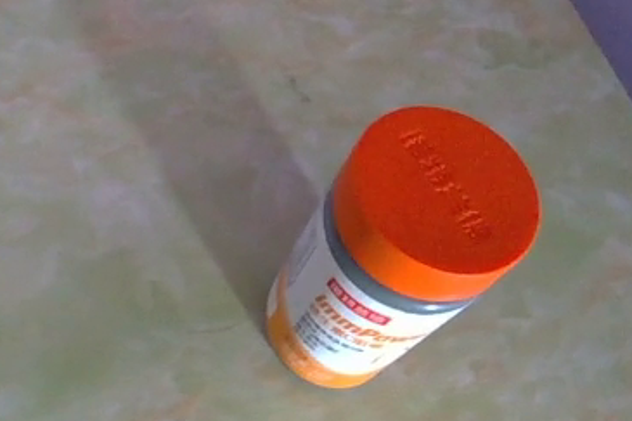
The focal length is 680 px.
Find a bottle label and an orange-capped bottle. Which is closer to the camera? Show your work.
Bottle label: pixel (348, 333), depth ≈ 20.6 cm
Orange-capped bottle: pixel (430, 212), depth ≈ 17.0 cm
Compare the depths: 17.0 < 20.6
Answer: orange-capped bottle
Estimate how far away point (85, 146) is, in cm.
29.2
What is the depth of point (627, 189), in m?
0.329
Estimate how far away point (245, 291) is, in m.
0.270
